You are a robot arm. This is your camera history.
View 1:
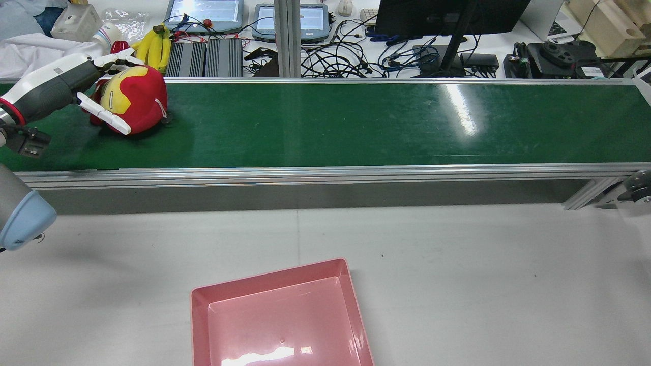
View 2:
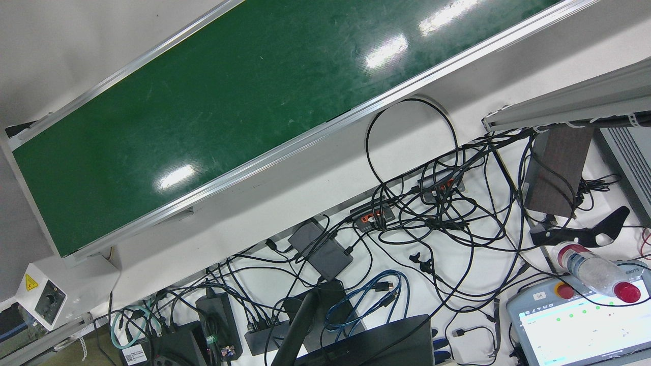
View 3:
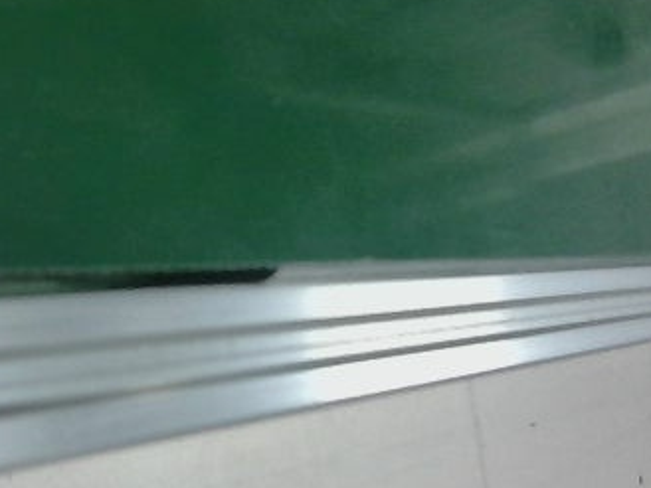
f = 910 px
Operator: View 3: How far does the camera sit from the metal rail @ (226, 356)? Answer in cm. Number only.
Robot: 12.2
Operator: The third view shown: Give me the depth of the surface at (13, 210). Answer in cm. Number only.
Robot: 10.0
